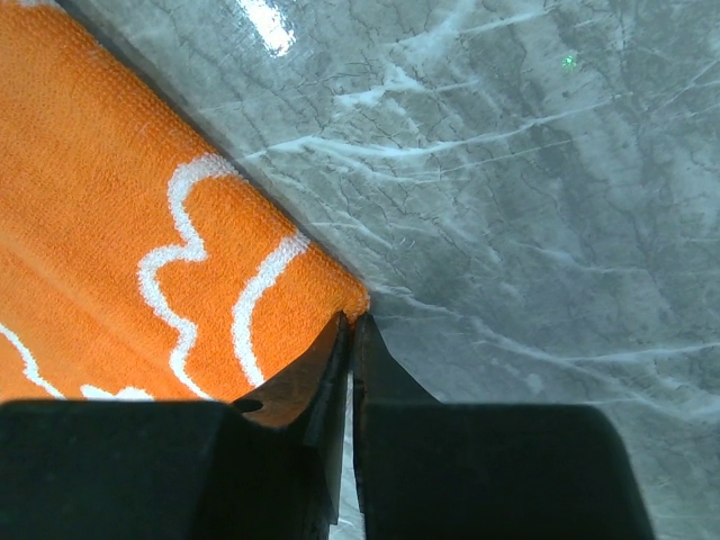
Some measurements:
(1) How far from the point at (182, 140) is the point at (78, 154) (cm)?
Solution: Approx. 3.6 cm.
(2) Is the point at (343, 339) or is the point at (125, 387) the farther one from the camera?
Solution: The point at (125, 387).
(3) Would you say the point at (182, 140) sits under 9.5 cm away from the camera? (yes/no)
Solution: No.
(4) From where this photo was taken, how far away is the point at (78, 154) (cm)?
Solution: Approx. 13.3 cm.
